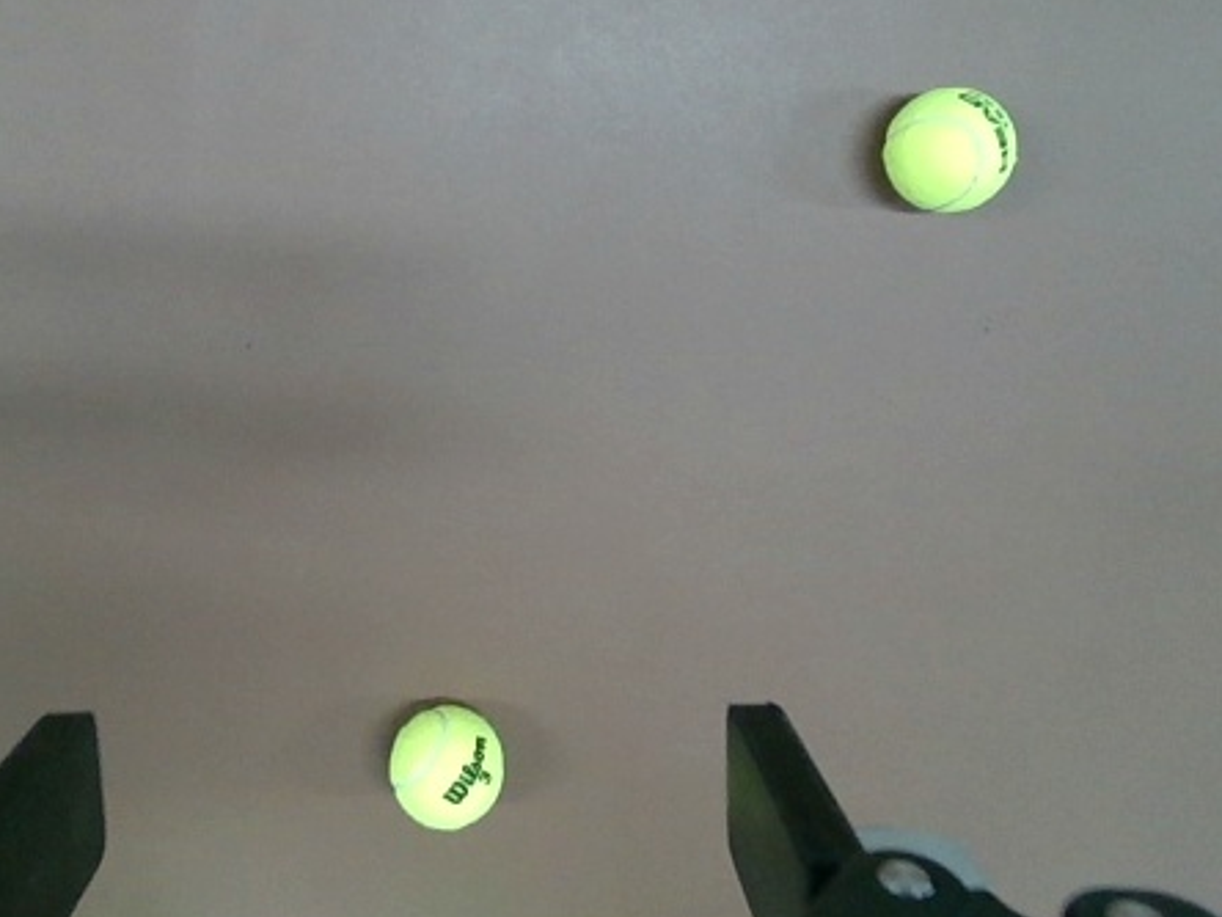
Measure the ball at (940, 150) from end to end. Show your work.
Real span ≈ 6.6 cm
Endpoints: (884, 150), (1016, 150)
Span in pixels = 1016 - 884 = 132 px
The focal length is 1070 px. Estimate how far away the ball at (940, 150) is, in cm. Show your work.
Depth = focal length * real span / span in pixels = 1070 * 6.6 / 132 = 53.5 cm
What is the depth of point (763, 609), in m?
0.661
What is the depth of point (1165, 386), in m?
0.644
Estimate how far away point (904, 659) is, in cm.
67.3
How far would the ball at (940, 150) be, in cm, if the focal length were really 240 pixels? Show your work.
Depth = focal length * real span / span in pixels = 240 * 6.6 / 132 = 12.0 cm
